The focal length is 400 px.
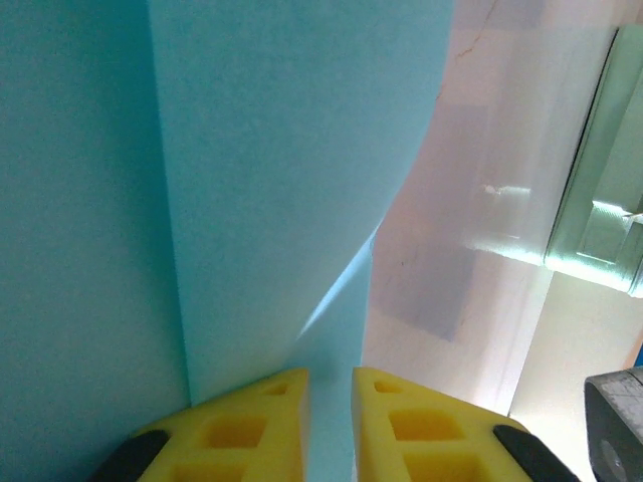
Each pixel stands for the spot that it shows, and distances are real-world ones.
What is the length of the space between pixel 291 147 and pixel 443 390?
0.205m

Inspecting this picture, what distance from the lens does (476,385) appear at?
0.316 meters

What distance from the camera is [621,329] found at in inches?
21.61

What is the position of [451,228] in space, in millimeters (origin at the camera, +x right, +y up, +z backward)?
(52, 5, -159)

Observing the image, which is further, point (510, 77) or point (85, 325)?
point (510, 77)

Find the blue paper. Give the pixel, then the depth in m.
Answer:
(281,181), 0.072 m

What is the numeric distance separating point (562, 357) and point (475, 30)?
2.020 feet

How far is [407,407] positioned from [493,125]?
135mm

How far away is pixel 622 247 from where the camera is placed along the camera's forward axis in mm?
368

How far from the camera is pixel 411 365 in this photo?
16.9cm

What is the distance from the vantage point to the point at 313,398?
10.1 cm

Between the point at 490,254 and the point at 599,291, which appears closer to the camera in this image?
the point at 490,254

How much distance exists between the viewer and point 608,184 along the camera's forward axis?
368mm

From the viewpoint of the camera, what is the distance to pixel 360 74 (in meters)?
0.081

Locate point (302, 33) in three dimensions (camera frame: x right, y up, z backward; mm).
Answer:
(-3, 35, -66)

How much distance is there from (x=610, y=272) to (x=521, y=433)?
0.406m

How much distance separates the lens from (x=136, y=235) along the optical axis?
5.4cm

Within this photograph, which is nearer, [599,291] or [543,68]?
[543,68]
